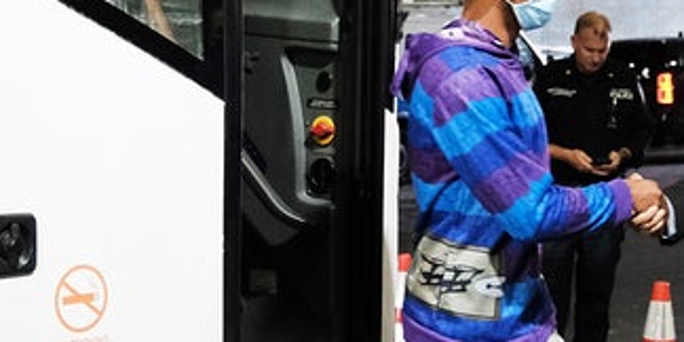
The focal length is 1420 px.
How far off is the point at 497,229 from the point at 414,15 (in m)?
14.7

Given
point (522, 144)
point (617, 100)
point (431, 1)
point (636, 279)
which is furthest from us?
point (431, 1)

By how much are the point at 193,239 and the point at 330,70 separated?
3.50 feet

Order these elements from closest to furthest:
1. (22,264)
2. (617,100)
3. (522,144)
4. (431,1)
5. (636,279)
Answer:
(22,264) → (522,144) → (617,100) → (636,279) → (431,1)

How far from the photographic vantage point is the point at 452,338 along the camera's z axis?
3.37m

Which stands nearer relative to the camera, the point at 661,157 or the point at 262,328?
the point at 262,328

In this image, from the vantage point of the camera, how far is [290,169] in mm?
3607

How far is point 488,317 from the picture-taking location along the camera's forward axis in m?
3.36

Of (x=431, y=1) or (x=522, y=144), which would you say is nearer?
(x=522, y=144)

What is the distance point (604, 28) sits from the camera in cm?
702

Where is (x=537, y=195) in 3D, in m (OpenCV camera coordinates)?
(0.44, 0.06, 3.19)

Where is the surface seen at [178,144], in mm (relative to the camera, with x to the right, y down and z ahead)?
(-285, -47, 2513)

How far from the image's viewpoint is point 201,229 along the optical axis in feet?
8.40

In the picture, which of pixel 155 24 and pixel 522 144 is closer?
pixel 155 24

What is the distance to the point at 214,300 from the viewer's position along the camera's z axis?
2.60 metres

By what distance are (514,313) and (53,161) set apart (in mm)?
1422

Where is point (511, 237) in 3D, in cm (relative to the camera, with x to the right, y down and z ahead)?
(40, 16, 333)

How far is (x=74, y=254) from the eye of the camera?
7.76ft

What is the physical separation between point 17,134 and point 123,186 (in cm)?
23

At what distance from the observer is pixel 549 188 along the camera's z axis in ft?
10.6

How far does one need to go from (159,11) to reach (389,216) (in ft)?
4.26

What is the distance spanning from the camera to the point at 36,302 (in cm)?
231

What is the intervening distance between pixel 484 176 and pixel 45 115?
119 cm
